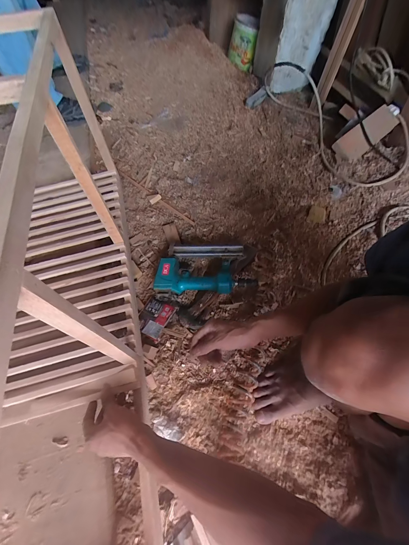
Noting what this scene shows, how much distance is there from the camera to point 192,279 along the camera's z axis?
0.623 meters

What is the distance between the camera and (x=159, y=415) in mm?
491

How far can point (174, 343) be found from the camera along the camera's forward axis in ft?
1.880

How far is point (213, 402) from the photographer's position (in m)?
0.515

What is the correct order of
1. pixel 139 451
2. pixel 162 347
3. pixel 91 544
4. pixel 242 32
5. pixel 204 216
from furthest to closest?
1. pixel 242 32
2. pixel 204 216
3. pixel 162 347
4. pixel 91 544
5. pixel 139 451

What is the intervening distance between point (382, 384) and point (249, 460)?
408 mm

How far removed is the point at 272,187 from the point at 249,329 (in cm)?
60.5

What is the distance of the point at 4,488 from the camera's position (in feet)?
1.335

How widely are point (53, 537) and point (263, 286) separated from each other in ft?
1.960

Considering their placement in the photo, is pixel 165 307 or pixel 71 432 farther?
pixel 165 307

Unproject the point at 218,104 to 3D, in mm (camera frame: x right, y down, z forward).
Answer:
(67, -784, 1119)

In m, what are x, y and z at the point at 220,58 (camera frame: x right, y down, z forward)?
(0.084, -1.155, 1.291)

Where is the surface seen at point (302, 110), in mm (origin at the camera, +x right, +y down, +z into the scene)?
(482, -797, 1180)

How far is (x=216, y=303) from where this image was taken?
0.638 m

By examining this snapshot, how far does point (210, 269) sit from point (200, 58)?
123.1 cm

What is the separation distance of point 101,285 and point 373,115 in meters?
1.099

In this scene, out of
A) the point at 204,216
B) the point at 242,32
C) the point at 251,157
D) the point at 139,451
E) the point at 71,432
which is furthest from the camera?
the point at 242,32

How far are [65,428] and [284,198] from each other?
2.771 ft

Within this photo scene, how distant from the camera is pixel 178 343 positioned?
1.884 feet

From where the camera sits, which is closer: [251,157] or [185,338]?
[185,338]

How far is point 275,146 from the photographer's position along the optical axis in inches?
39.29

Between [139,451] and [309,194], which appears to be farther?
[309,194]

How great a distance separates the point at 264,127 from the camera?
1064 millimetres
